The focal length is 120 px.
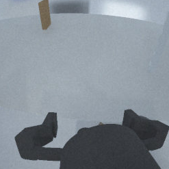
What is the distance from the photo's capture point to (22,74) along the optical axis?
1808 millimetres

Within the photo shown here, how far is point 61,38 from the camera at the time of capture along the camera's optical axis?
8.428 feet

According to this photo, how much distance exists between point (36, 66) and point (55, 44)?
0.71 metres

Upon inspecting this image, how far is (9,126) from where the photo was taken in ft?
1.09

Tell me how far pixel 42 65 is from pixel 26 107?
31.63 inches

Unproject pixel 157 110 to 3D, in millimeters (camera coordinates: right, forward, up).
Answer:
(973, 1443, -351)

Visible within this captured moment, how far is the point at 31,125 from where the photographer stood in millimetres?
345

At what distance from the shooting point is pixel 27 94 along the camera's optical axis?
156.0 centimetres

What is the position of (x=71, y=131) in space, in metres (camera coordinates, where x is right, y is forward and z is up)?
(-0.036, 0.344, -0.135)

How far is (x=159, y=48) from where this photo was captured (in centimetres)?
158.5

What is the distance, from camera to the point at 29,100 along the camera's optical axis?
1491mm

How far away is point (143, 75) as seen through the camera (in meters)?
1.87

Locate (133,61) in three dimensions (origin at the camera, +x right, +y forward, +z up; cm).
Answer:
(88.5, 209.1, 39.2)

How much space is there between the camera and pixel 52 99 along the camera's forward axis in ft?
5.01

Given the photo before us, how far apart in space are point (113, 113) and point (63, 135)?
1178 mm
